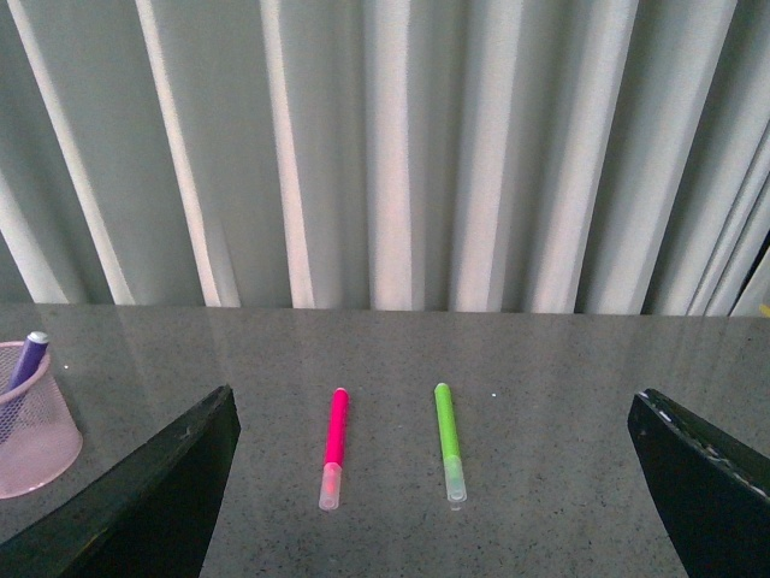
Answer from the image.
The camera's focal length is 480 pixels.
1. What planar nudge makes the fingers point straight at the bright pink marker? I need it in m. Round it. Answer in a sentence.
Move the gripper 0.06 m to the left and 0.27 m down.
